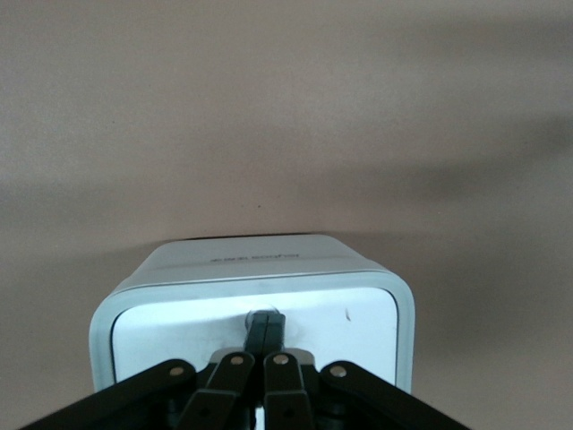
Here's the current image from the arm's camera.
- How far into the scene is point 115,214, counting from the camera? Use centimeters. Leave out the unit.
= 24.6
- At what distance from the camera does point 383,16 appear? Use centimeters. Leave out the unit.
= 25.4
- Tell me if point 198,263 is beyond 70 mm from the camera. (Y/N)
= Y
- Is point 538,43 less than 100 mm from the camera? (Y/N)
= N
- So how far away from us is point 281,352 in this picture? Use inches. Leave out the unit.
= 4.8
